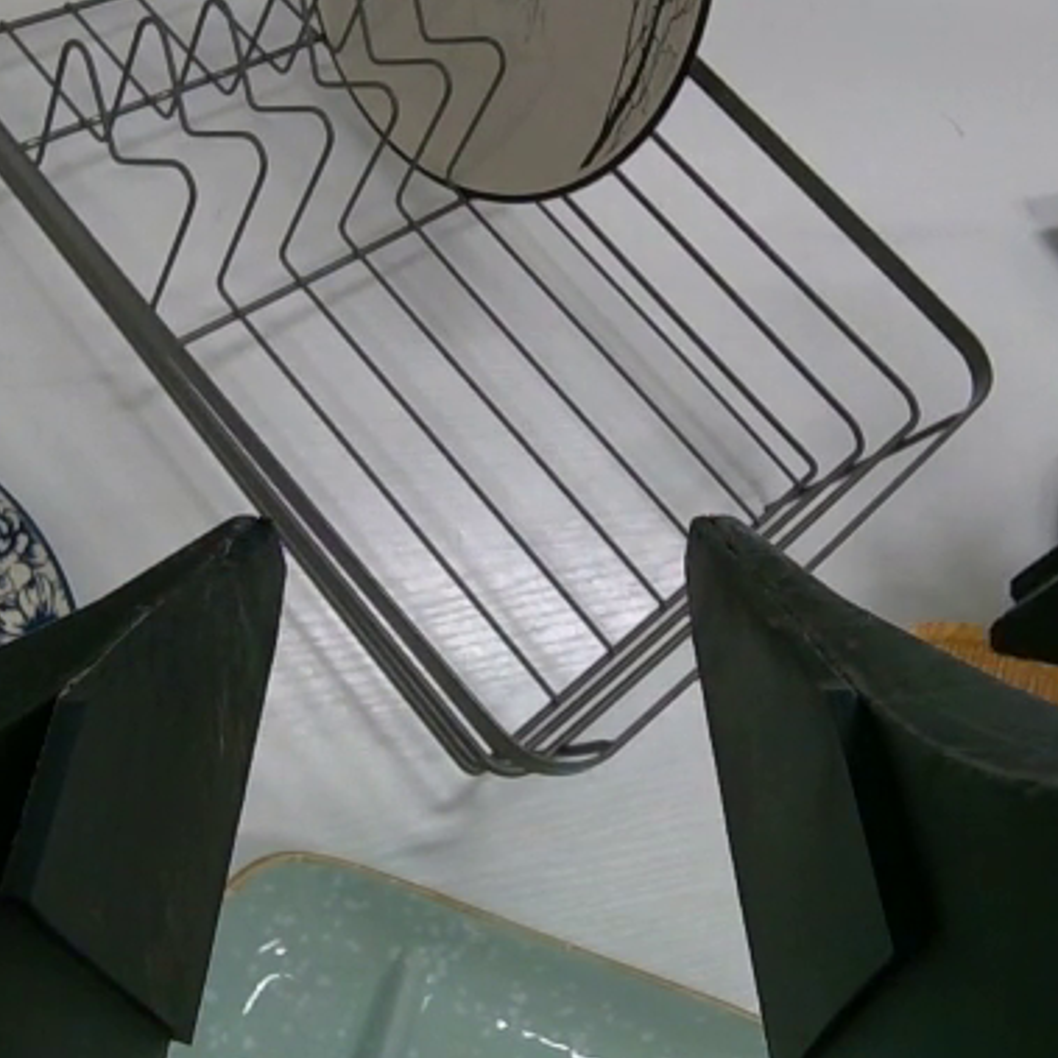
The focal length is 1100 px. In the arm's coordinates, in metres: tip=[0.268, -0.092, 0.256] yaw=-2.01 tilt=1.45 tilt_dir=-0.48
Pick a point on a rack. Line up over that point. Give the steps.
Rack: pixel (487, 406)
Going straight down, the gripper lands at: (289, 846)
Offset right in the image ≈ 0.064 m
Offset up in the image ≈ 0.178 m
Image right, in the arm's axes = (cos(yaw), sin(yaw)) = (cos(-2.01), sin(-2.01)) = (-0.425, -0.905)
Image up, in the arm's axes = (-sin(yaw), cos(yaw)) = (0.905, -0.425)
Move = offset right × image right + offset up × image up = 0.064 × (-0.425, -0.905) + 0.178 × (0.905, -0.425) = (0.134, -0.134) m
New position = tip + move = (0.268, -0.092) + (0.134, -0.134) = (0.402, -0.226) m
Distance to move = √(0.134² + (-0.134)²) = 0.190 m
Lined up before the move (within 0.02 m)? 0.190 ≥ 0.02, so no
